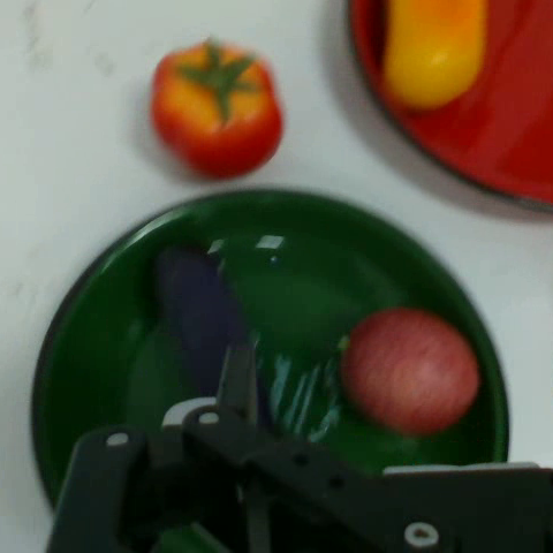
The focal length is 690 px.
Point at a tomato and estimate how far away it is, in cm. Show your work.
Position in the image: (216, 106)
Endpoints: (194, 46), (237, 175)
Size in the image = √((237 − 194)² + (175 − 46)²) = 136 px
Actual size ≈ 7.1 cm
Distance from the camera = focal length × actual size ÷ size in the image = 690 × 7.1 ÷ 136 = 36.0 cm
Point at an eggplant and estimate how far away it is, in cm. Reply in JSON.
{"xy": [201, 311], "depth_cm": 32.5}
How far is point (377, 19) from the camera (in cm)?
42.4
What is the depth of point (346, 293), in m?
0.377
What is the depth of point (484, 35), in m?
0.451
